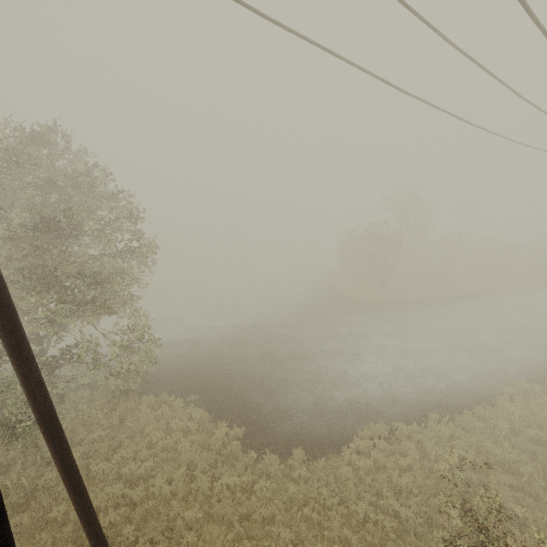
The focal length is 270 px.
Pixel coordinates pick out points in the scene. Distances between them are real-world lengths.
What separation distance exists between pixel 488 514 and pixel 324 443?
5.50 m

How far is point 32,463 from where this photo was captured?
924 centimetres

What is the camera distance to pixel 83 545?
7.03 meters

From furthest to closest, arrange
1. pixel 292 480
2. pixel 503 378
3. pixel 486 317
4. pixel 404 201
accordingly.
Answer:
pixel 404 201 → pixel 486 317 → pixel 503 378 → pixel 292 480

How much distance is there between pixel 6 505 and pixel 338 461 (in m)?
10.2

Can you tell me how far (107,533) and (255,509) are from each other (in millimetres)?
3804

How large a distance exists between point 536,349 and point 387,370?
9.43 metres

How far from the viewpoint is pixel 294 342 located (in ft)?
57.9

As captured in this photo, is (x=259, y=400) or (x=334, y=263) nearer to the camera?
(x=259, y=400)

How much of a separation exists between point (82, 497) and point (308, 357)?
39.6ft

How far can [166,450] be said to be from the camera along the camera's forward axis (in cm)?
980

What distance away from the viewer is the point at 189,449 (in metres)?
9.58

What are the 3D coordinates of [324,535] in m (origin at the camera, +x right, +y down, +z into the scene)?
(1.32, 6.82, 7.12)

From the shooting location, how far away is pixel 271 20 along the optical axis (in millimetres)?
4855

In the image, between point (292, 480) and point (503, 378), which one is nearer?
point (292, 480)

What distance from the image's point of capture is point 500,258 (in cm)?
2933

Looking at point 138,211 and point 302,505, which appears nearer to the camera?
point 302,505

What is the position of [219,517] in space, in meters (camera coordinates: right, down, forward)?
(-1.47, 6.59, 7.38)

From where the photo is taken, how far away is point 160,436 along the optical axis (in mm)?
9984

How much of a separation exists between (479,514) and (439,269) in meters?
27.7

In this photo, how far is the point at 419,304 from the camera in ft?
77.3

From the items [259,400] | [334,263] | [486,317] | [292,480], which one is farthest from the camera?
[334,263]
